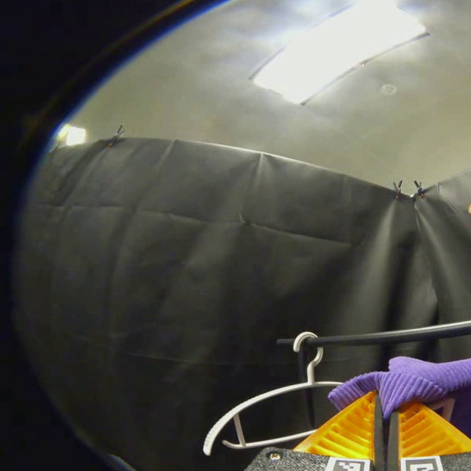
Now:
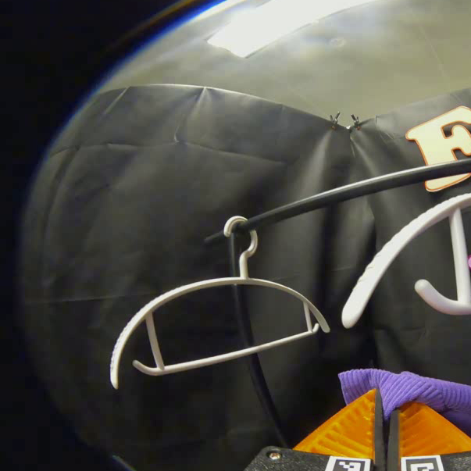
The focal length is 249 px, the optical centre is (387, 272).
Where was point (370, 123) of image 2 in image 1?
[433, 191]
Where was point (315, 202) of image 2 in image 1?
[372, 342]
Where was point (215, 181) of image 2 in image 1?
[283, 267]
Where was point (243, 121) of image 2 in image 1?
[306, 199]
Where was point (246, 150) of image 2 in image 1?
[312, 232]
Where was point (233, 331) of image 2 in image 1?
[297, 402]
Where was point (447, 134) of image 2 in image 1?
out of view
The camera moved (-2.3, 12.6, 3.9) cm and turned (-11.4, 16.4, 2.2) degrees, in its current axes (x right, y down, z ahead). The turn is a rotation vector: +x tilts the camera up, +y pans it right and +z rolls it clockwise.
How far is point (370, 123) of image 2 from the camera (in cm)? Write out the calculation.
Match in image 1: (433, 191)
Lens distortion: too large to triangulate
Estimated depth ≈ 86.5 cm
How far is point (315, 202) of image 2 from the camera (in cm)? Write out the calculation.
Match in image 1: (372, 342)
Lens distortion: too large to triangulate
Estimated depth ≈ 25.1 cm
